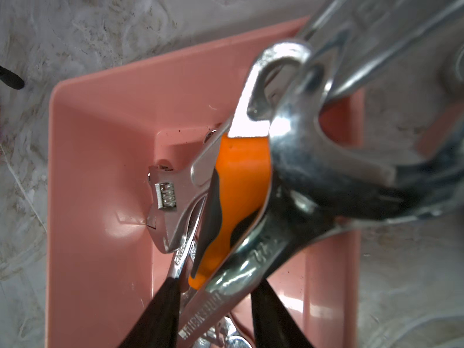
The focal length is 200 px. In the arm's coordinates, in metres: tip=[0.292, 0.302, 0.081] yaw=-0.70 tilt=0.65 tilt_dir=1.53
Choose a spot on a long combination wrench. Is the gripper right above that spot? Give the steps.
Long combination wrench: pixel (213, 300)
Going straight down, the gripper lands at: (217, 286)
Gap right in the picture ≈ 0.001 m
Gap up in the picture ≈ -0.002 m
Picture right, in the arm's axes = (cos(yaw), sin(yaw)) = (cos(-0.70), sin(-0.70)) = (0.765, -0.644)
Picture up, in the arm's axes = (-sin(yaw), cos(yaw)) = (0.644, 0.765)
Move = gap right × picture right + gap up × picture up = 0.001 × (0.765, -0.644) + (-0.002) × (0.644, 0.765) = (-0.001, -0.002) m
Target = tip + move = (0.292, 0.302) + (-0.001, -0.002) = (0.291, 0.300) m
Distance to move = √((-0.001)² + (-0.002)²) = 0.002 m
Lined up (within 0.02 m)? 0.002 < 0.02, so yes
